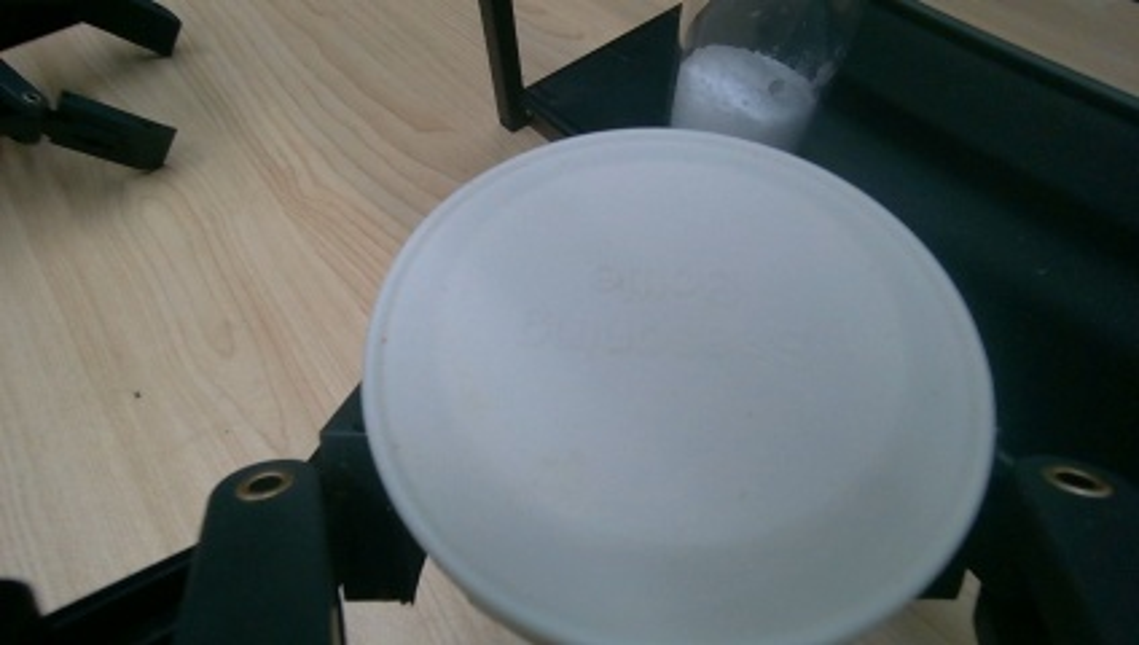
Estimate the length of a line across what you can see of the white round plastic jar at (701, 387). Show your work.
Real size ≈ 7.5 cm
Endpoints: (363, 387), (992, 387)
Size in the image = 992 − 363 = 629 px
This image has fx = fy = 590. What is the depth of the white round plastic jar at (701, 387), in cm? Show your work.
Distance from the camera = focal length × real size ÷ size in the image = 590 × 7.5 ÷ 629 = 7.0 cm
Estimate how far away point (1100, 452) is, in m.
0.169
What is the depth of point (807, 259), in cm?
7.9
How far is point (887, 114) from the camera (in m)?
0.252
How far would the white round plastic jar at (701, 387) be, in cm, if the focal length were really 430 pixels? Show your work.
Distance from the camera = focal length × real size ÷ size in the image = 430 × 7.5 ÷ 629 = 5.1 cm
